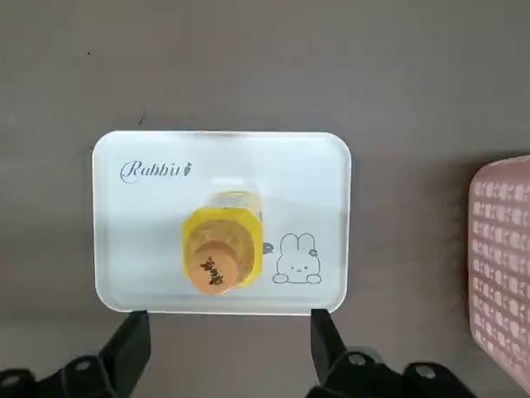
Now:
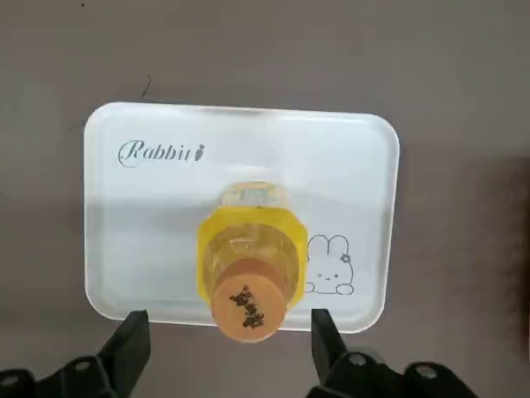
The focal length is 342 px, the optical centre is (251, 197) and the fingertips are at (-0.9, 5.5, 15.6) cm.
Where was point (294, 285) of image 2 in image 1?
[251, 263]
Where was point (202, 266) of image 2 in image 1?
[185, 253]
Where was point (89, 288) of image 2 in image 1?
[98, 285]
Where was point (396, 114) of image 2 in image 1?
[349, 131]
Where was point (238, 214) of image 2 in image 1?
[209, 213]
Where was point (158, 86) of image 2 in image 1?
[153, 115]
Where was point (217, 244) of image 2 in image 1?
[193, 236]
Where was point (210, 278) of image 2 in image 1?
[190, 260]
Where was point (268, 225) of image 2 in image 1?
[232, 221]
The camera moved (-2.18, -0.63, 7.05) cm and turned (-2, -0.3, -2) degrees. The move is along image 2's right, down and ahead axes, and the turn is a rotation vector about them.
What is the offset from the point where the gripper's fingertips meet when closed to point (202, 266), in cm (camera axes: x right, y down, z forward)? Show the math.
Same point in image 1: (185, 253)
Lens distortion: small
With the camera's turn undone = (185, 253) rotated by (2, 0.3, 2) degrees = (185, 238)
Disparity in y = 238 - 266 = -28 px
Pixels from centre = 238 - 197 = 41 px
Depth = (focal length × move down - pixels from centre × move ahead) / disparity = (342 × (-0.63) - 41 × 7.05) / (-28) = (-215.46 - 289.05) / (-28) = -504.51 / (-28) = 18.0 cm
Right of the camera = (x - centre x) × depth / focal length = (202 - 251) × 18.0 / 342 = -2.6 cm
Down from the camera = (y - centre y) × depth / focal length = (266 - 197) × 18.0 / 342 = 3.6 cm
From the fingertips = (right, down, depth) - fingertips = (-2.6, 3.6, 18.0) - (-0.9, 5.5, 15.6) = (-1.7, -1.9, 2.4) cm
Between the fingers? no
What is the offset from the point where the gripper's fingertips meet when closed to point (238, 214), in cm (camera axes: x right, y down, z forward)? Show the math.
Same point in image 1: (209, 213)
Lens distortion: small
With the camera's turn undone = (209, 213) rotated by (2, 0.3, 2) degrees = (211, 200)
Disparity in x = 211 - 238 = -27 px
Pixels from centre = 211 - 251 = -40 px
Depth = (focal length × move right - pixels from centre × move ahead) / disparity = (342 × (-2.18) - (-40) × 7.05) / (-27) = (-745.56 - (-282)) / (-27) = -463.56 / (-27) = 17.2 cm
Right of the camera = (x - centre x) × depth / focal length = (238 - 251) × 17.2 / 342 = -0.7 cm
Down from the camera = (y - centre y) × depth / focal length = (214 - 197) × 17.2 / 342 = 0.9 cm
From the fingertips = (right, down, depth) - fingertips = (-0.7, 0.9, 17.2) - (-0.9, 5.5, 15.6) = (0.2, -4.6, 1.6) cm
Between the fingers? no
